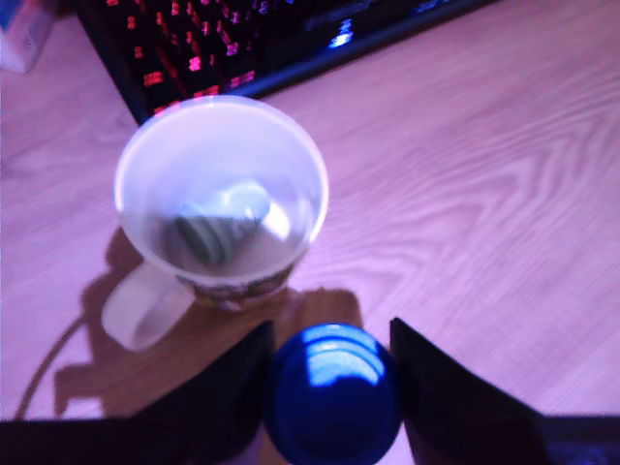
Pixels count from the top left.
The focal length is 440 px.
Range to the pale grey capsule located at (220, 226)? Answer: 21.1 centimetres
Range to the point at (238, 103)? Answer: 18.6 centimetres
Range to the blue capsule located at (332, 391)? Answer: 10.2 centimetres
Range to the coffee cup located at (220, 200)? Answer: 21.8 centimetres
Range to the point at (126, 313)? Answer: 16.2 centimetres
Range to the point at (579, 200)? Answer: 28.4 centimetres
